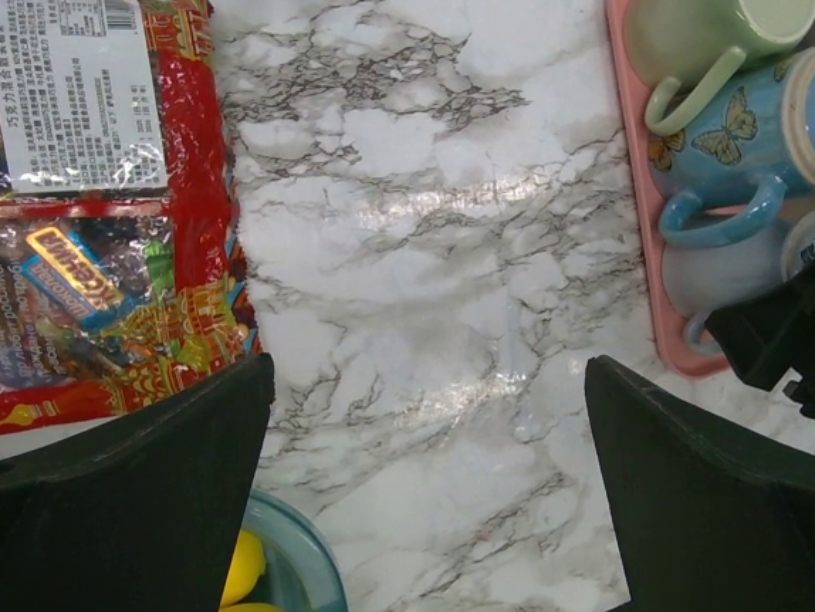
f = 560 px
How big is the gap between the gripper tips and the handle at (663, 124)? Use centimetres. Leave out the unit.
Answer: 30.0
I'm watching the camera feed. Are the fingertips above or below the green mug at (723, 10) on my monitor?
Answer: below
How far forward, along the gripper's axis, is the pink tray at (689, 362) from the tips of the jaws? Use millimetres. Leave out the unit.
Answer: 155
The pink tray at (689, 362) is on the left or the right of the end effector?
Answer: right
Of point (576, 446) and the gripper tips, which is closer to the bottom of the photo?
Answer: point (576, 446)
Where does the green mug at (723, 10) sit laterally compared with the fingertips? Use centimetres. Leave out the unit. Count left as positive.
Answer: -16.7
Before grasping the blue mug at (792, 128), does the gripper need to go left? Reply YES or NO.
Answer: NO
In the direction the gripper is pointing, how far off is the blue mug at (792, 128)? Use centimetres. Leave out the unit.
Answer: 18.5
